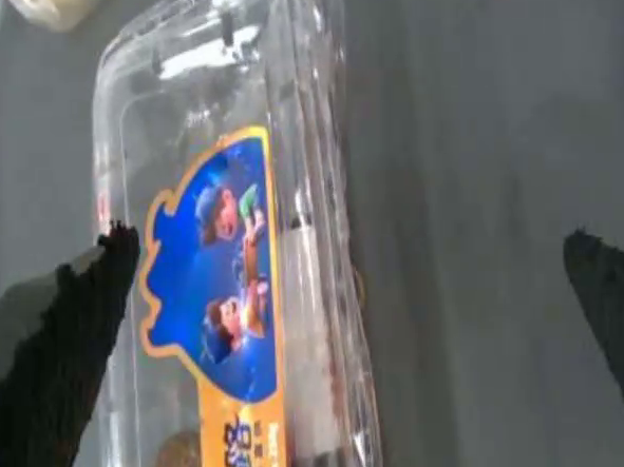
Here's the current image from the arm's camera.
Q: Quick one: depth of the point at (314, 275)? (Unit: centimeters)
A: It's 15.1 cm away.
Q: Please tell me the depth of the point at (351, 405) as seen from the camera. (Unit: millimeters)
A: Close to 148 mm.
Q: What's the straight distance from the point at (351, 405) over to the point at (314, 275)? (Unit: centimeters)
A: 3.0 cm or so.
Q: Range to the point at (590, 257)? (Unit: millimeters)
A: Around 108 mm.
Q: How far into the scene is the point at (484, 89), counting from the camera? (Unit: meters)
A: Looks like 0.173 m.
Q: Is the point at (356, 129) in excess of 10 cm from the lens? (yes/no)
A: yes
